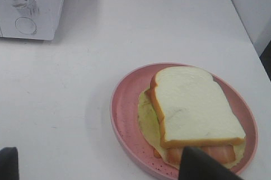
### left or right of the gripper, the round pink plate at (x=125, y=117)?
right

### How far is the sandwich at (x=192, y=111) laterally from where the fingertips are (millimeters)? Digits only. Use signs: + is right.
131

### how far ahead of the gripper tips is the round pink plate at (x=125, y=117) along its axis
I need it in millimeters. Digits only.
283

